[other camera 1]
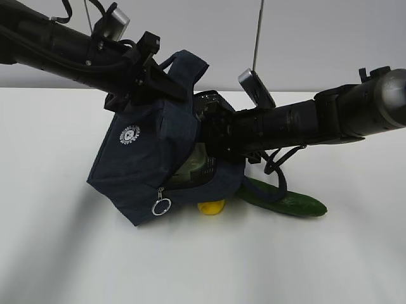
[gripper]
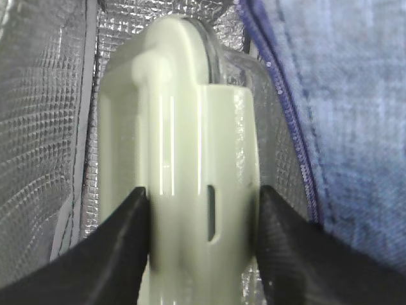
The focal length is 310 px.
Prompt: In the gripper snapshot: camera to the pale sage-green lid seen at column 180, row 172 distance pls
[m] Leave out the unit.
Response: 0.10

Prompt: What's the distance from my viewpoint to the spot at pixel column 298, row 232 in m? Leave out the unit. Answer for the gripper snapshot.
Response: 0.09

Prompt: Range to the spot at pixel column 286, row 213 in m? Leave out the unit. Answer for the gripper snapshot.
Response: 0.10

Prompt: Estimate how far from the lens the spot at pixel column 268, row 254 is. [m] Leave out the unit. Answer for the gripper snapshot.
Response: 0.10

